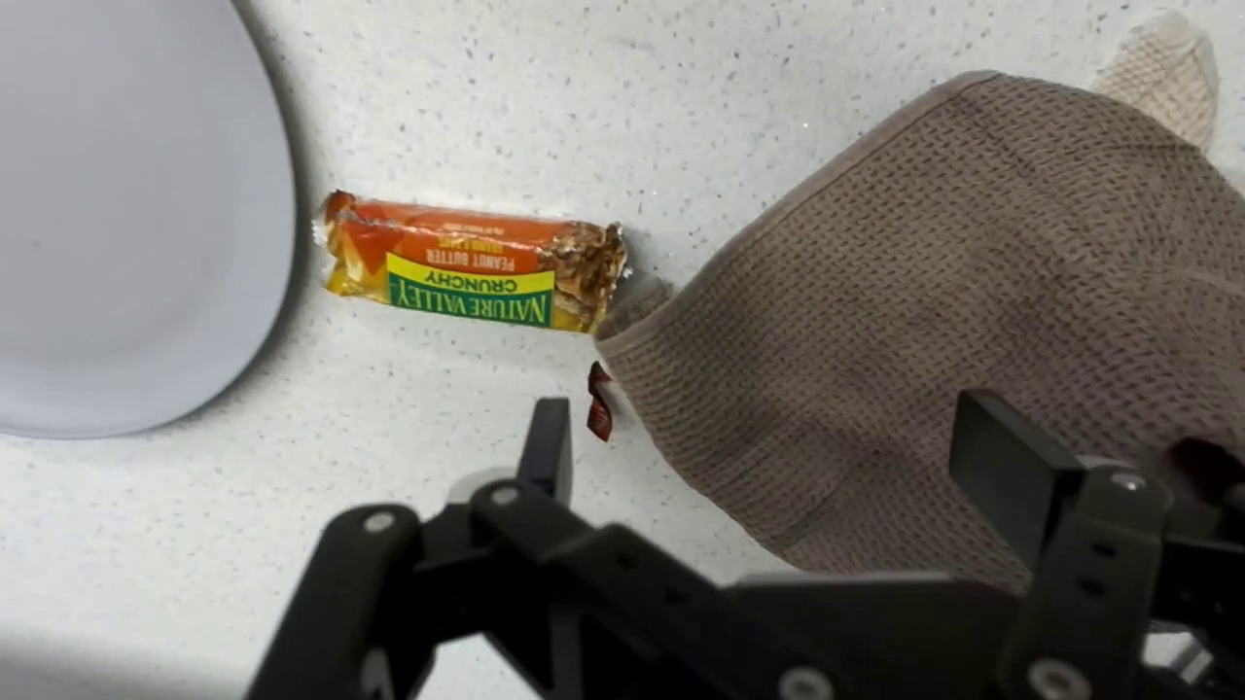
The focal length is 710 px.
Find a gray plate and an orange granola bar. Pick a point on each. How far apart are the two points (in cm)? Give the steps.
Gray plate: pixel (126, 242), depth ≈ 30.3 cm
Orange granola bar: pixel (476, 262), depth ≈ 27.8 cm
Offset across the image ≈ 15.4 cm
Depth offset = 30.3 − 27.8 = 2.5 cm
Distance = √(offset across the image² + depth offset²) = √(15.4² + 2.5²) = 15.6 cm
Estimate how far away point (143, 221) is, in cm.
29.9
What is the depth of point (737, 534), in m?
0.362
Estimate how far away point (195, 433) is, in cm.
34.8
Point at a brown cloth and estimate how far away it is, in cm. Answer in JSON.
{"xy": [906, 322], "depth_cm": 26.0}
